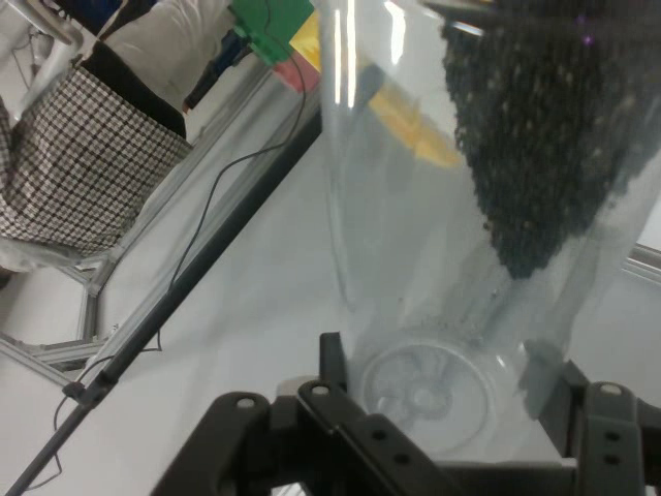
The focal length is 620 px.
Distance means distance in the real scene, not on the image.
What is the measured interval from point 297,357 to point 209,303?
41.9 cm

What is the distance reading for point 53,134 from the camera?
1214 millimetres

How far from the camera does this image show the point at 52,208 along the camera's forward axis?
4.154ft

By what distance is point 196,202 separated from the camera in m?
2.065

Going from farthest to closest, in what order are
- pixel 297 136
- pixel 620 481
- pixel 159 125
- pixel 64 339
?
pixel 64 339
pixel 159 125
pixel 297 136
pixel 620 481

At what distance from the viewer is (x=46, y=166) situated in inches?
48.32

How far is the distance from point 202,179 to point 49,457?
145.0 centimetres

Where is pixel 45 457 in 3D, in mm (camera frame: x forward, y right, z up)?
(783, -354, -262)

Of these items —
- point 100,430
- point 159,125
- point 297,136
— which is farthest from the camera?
point 100,430

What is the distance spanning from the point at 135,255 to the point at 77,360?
1.609ft

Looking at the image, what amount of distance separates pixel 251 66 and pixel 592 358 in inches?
67.46

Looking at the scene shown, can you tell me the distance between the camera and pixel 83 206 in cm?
128.8

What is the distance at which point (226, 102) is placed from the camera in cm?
221.4

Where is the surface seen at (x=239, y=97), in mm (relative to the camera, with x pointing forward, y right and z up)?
(2219, -325, 529)

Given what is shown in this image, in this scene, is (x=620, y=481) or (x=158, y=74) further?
(x=158, y=74)

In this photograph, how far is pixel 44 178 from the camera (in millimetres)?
1233

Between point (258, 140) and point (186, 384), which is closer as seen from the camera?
point (186, 384)

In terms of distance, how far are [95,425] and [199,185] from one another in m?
0.899

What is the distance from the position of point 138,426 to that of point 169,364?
151mm

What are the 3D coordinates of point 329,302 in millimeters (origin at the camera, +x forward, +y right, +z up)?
(1209, -2, -108)

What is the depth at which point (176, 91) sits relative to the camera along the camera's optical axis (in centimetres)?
134.9

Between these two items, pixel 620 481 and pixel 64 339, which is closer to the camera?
pixel 620 481

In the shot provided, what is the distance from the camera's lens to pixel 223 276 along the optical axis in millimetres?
1545
